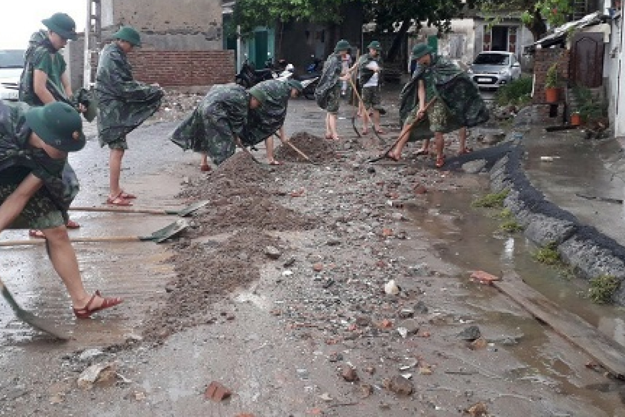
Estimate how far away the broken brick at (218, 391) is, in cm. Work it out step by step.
Edges: (204, 393), (232, 393)
Actual size ≈ 13.4 cm
Size in the image = 232 − 204 = 28 px
Focal length ≈ 750 px
Depth = focal length × actual size ÷ size in the image = 750 × 13.4 ÷ 28 = 358.9 cm
